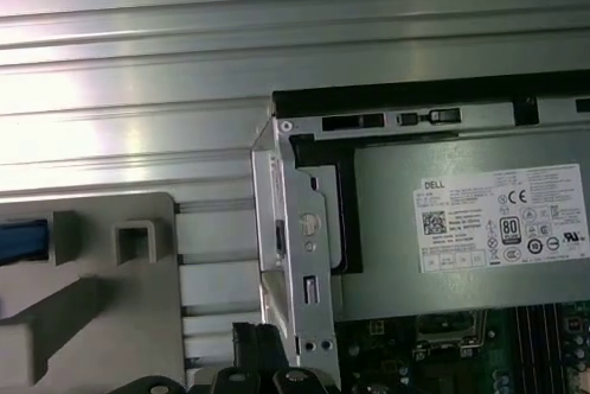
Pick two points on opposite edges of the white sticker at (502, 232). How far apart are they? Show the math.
True span ≈ 4.2 cm
Edges: (497, 172), (506, 266)
Span in the image = √((506 - 497)² + (266 - 172)²) = 94 px
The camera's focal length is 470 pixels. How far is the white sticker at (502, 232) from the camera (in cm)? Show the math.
Distance = focal length · true span / span in the image = 470 · 4.2 / 94 = 21.0 cm
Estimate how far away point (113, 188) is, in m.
0.367
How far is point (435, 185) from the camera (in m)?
0.208
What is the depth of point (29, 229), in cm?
29.7
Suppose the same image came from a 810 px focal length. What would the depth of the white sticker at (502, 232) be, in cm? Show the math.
Distance = focal length · true span / span in the image = 810 · 4.2 / 94 = 36.2 cm
